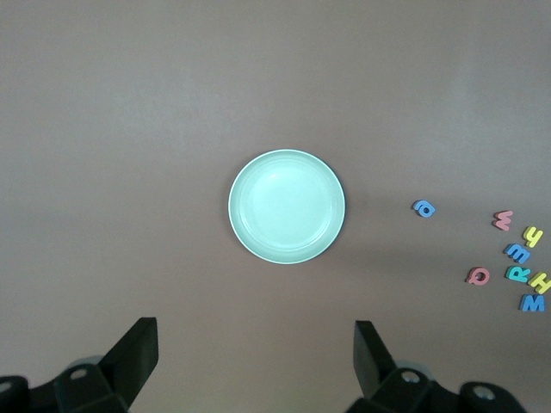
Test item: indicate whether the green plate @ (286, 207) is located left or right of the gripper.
right

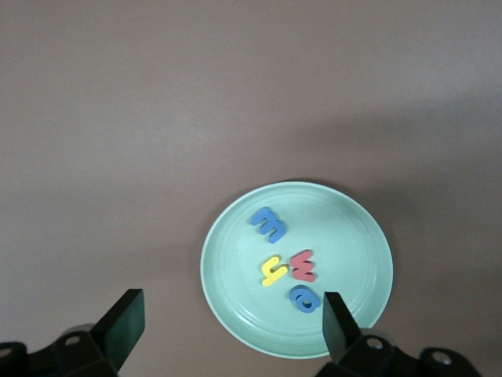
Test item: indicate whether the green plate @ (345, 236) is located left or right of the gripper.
right

